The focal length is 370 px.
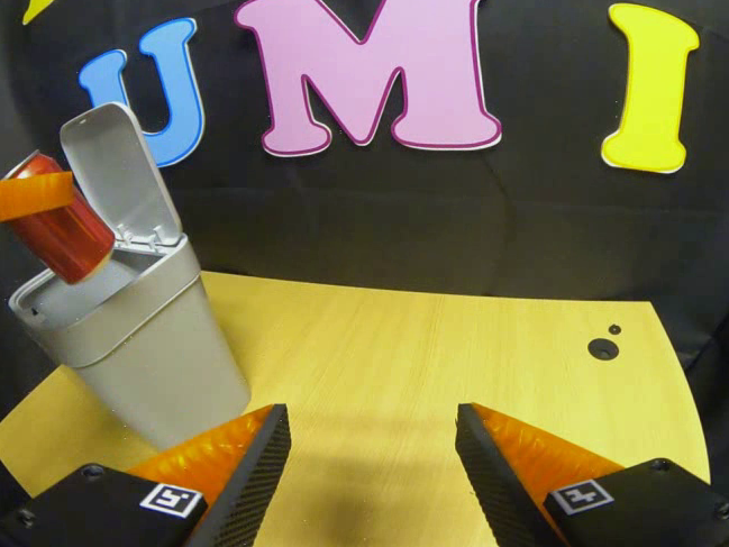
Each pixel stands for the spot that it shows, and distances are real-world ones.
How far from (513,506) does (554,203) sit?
51.9 cm

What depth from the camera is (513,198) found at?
1.644ft

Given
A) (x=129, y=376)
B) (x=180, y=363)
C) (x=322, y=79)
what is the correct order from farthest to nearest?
(x=322, y=79)
(x=180, y=363)
(x=129, y=376)

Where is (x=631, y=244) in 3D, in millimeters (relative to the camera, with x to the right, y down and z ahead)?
(457, -51, 489)

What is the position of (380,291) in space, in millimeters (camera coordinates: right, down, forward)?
(31, 41, 713)

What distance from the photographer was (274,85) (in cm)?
45.8

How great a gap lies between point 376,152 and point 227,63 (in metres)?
0.292

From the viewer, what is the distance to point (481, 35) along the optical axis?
344 millimetres

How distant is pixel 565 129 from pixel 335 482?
60.6cm

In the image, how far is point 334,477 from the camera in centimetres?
38.6

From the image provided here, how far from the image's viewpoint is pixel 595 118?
14.74 inches

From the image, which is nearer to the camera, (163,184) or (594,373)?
(163,184)

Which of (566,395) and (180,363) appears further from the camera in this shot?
(566,395)

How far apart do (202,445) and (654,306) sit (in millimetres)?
792

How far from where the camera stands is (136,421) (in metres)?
0.319

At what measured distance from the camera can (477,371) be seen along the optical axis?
517 millimetres

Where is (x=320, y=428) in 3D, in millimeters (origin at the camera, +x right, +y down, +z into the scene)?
(-60, 246, 458)

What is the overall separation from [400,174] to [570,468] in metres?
0.501

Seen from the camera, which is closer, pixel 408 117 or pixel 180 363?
pixel 180 363

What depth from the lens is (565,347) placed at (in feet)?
1.722

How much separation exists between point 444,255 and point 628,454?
48.3cm

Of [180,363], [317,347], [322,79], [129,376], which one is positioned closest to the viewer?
[129,376]

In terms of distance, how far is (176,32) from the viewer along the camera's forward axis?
40.5cm
